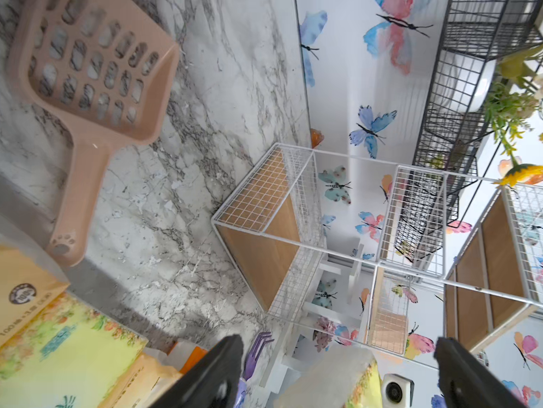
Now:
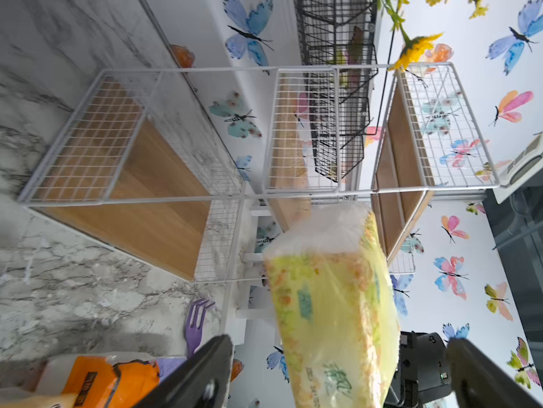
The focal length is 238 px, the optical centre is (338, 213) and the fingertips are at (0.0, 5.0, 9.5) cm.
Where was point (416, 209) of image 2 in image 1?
[512, 319]
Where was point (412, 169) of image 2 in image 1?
[512, 277]
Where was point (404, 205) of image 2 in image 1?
[493, 309]
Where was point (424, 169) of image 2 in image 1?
[528, 281]
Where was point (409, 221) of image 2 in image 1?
[500, 328]
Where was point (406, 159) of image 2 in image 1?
[504, 264]
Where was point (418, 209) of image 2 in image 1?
[514, 320]
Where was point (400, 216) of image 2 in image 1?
[488, 320]
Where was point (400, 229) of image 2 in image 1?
[485, 333]
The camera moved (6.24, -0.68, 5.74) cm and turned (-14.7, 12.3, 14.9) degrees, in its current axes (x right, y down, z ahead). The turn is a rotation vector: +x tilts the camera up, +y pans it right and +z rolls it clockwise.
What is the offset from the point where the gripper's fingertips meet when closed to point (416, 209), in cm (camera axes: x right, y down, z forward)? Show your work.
Match in image 1: (512, 319)
Lens distortion: small
Without the rotation = (512, 319) rotated by (14.7, -12.3, -14.9) degrees = (447, 211)
Parallax in x = 447 − 416 = 31 px
Pixels from centre = 447 − 338 = 109 px
Depth = (focal length × move right − pixels from centre × move ahead) ÷ parallax = (238 × 6.24 − 109 × 5.74) ÷ 31 = (1485.12 − 625.66) ÷ 31 = 859.46 ÷ 31 = 27.7 cm
Right of the camera = (x − centre x) × depth ÷ focal length = (416 − 338) × 27.7 ÷ 238 = 9.1 cm
Down from the camera = (y − centre y) × depth ÷ focal length = (209 − 213) × 27.7 ÷ 238 = -0.5 cm
Offset = (right, down, depth) − fingertips = (9.1, -0.5, 27.7) − (0.0, 5.0, 9.5) = (9.1, -5.5, 18.2) cm
Between the fingers? no
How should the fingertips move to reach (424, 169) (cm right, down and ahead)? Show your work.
Match in image 1: (528, 281)
Lens distortion: small
Without the rotation = (528, 281) rotated by (14.7, -12.3, -14.9) degrees = (456, 177)
Parallax in x = 456 − 424 = 32 px
Pixels from centre = 456 − 338 = 118 px
Depth = (focal length × move right − pixels from centre × move ahead) ÷ parallax = (238 × 6.24 − 118 × 5.74) ÷ 32 = (1485.12 − 677.32) ÷ 32 = 807.8 ÷ 32 = 25.2 cm
Right of the camera ≈ 9.1 cm
Down from the camera ≈ -4.4 cm
Offset = (right, down, depth) − fingertips = (9.1, -4.4, 25.2) − (0.0, 5.0, 9.5) = (9.1, -9.4, 15.7) cm
Between the fingers? no
